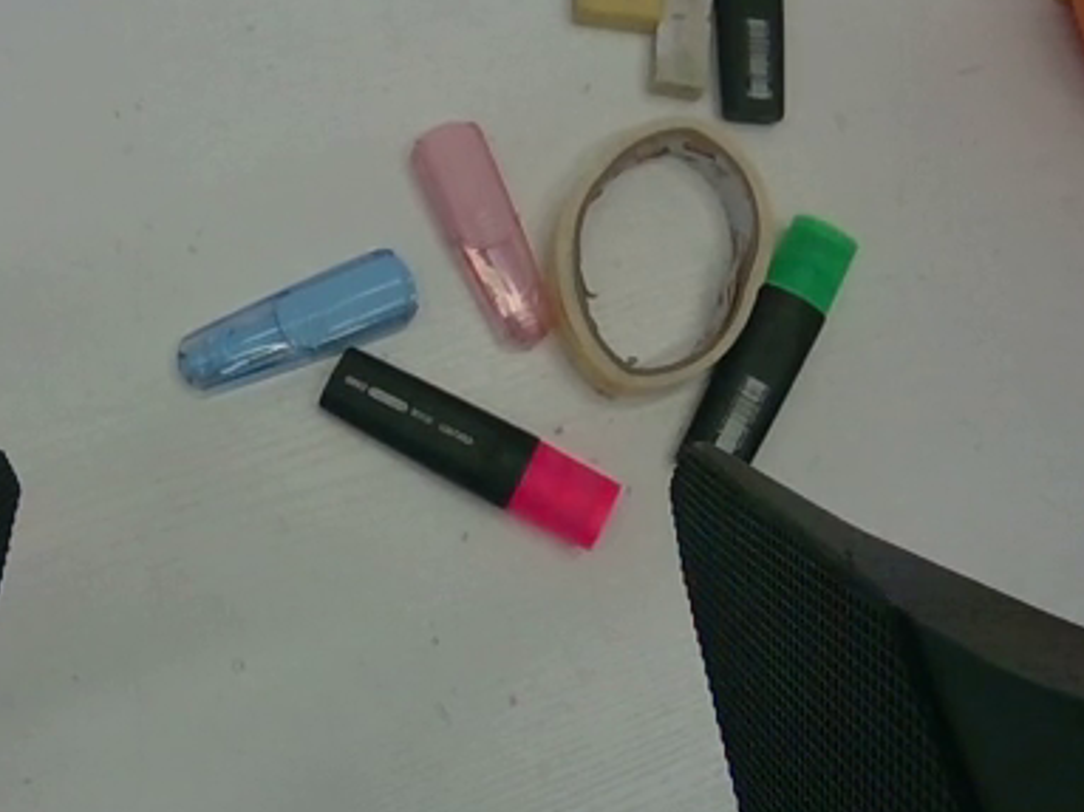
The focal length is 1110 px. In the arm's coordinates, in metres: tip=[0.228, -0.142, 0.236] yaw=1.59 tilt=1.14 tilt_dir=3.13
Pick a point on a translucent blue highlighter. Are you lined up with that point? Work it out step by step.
Translucent blue highlighter: pixel (358, 301)
Where the gripper would land if lowered straight down: (309, 609)
Error right in the picture ≈ 0.014 m
Error up in the picture ≈ 0.102 m
Picture right, in the arm's axes = (cos(yaw), sin(yaw)) = (cos(1.59), sin(1.59)) = (-0.019, 1.000)
Picture up, in the arm's axes = (-sin(yaw), cos(yaw)) = (-1.000, -0.019)
Move = error right * picture right + error up * picture up = 0.014 * (-0.019, 1.000) + 0.102 * (-1.000, -0.019) = (-0.102, 0.012) m
New position = tip + move = (0.228, -0.142) + (-0.102, 0.012) = (0.126, -0.130) m
Length of the move = sqrt((-0.102)^2 + 0.012^2) = 0.103 m
Lined up (within 0.02 m)? 0.103 >= 0.02, so no
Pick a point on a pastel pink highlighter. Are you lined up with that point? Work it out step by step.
Pastel pink highlighter: pixel (451, 159)
Where the gripper would land if lowered straight down: (309, 609)
Error right in the picture ≈ 0.047 m
Error up in the picture ≈ 0.156 m
Picture right, in the arm's axes = (cos(yaw), sin(yaw)) = (cos(1.59), sin(1.59)) = (-0.019, 1.000)
Picture up, in the arm's axes = (-sin(yaw), cos(yaw)) = (-1.000, -0.019)
Move = error right * picture right + error up * picture up = 0.047 * (-0.019, 1.000) + 0.156 * (-1.000, -0.019) = (-0.157, 0.044) m
New position = tip + move = (0.228, -0.142) + (-0.157, 0.044) = (0.071, -0.098) m
Length of the move = sqrt((-0.157)^2 + 0.044^2) = 0.163 m
Lined up (within 0.02 m)? 0.163 >= 0.02, so no
